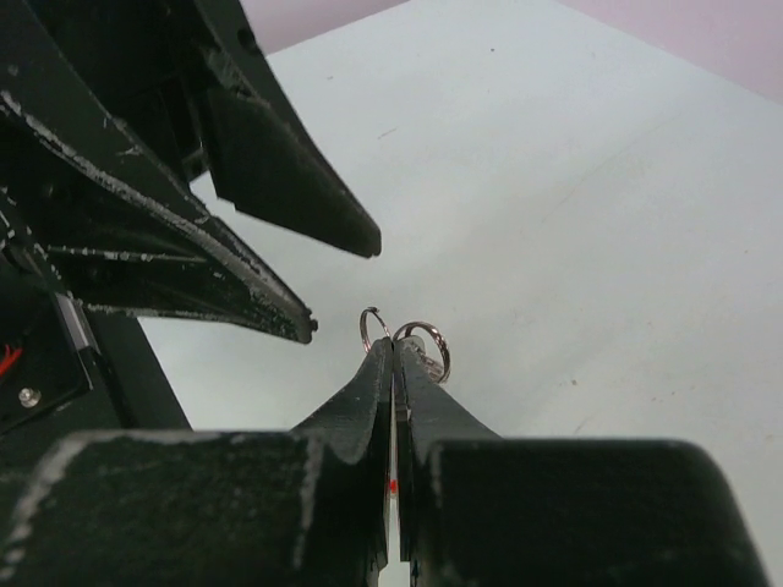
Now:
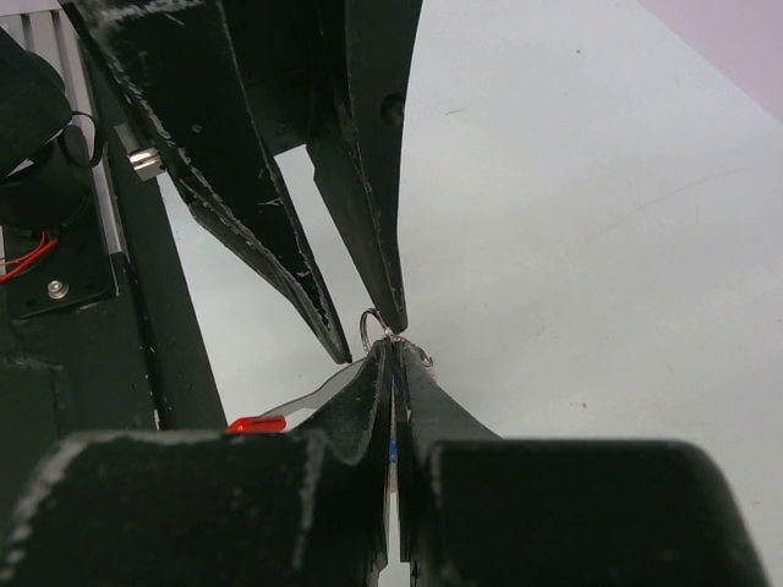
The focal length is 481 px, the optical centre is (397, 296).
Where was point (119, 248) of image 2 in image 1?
[86, 343]
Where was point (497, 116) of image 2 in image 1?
[428, 128]
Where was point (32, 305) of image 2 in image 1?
[7, 419]
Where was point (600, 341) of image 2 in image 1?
[576, 315]
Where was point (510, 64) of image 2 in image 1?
[430, 77]
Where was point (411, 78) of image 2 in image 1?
[338, 114]
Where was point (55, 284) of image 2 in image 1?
[26, 392]
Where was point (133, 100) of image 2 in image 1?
moved
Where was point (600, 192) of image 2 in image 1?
[542, 173]
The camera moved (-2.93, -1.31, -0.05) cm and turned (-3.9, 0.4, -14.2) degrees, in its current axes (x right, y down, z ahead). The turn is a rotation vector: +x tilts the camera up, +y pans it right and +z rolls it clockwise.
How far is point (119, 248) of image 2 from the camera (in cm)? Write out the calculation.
Same point in image 1: (86, 343)
Lens distortion: small
Corrected for the turn = (86, 343) rotated by (3.9, -0.4, 14.2) degrees = (83, 232)
Parallax in x = 83 - 119 = -36 px
Pixels from centre = 83 - 397 = -314 px
Depth = (focal length * move right - pixels from centre * move ahead) / parallax = (481 * (-2.93) - (-314) * (-0.05)) / (-36) = (-1409.33 - 15.7) / (-36) = -1425.03 / (-36) = 39.6 cm
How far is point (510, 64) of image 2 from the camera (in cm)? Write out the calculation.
Same point in image 1: (430, 77)
Lens distortion: small
Corrected for the turn = (430, 77) rotated by (3.9, -0.4, 14.2) degrees = (486, 52)
Parallax in x = 486 - 510 = -24 px
Pixels from centre = 486 - 397 = 89 px
Depth = (focal length * move right - pixels from centre * move ahead) / parallax = (481 * (-2.93) - 89 * (-0.05)) / (-24) = (-1409.33 - (-4.45)) / (-24) = -1404.88 / (-24) = 58.5 cm
